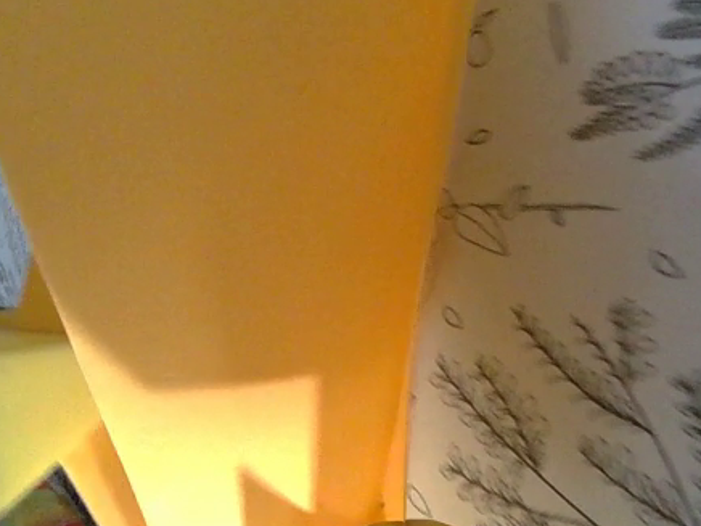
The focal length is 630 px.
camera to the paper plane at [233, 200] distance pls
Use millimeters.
approx. 112 mm

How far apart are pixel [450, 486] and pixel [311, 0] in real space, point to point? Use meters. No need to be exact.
approx. 0.09 m

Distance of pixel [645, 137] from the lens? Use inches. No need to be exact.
approx. 3 in

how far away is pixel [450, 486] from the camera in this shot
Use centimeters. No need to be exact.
approx. 11 cm

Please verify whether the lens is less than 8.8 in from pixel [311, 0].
yes

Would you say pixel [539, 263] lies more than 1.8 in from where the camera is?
yes

